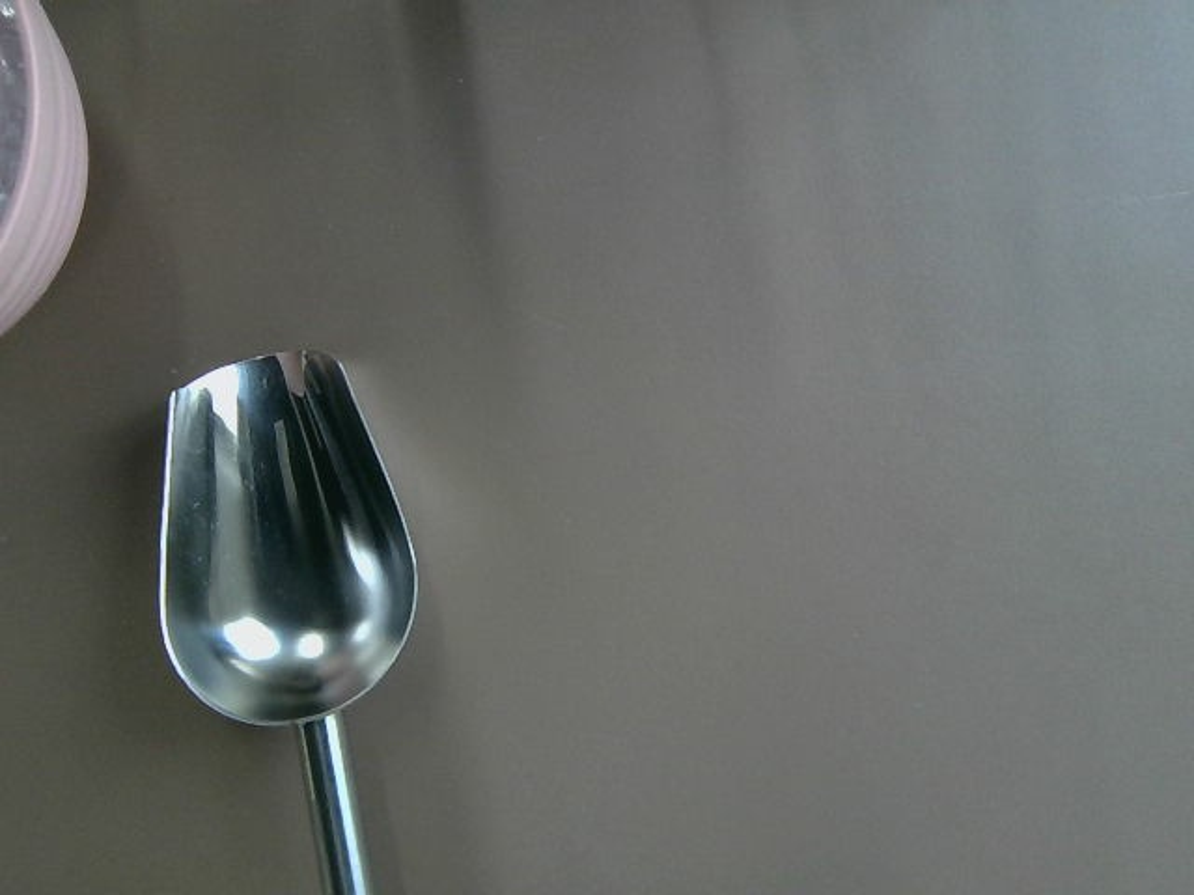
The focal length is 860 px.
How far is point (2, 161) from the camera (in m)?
0.297
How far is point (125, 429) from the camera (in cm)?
36.1
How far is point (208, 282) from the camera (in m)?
0.362
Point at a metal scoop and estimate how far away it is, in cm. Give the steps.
Pixel: (288, 560)
Edge pixels: (163, 622), (409, 622)
Apparent span = 409 - 163 = 246 px
Actual span: about 9.2 cm
Distance = focal length * actual span / apparent span = 860 * 9.2 / 246 = 32.2 cm
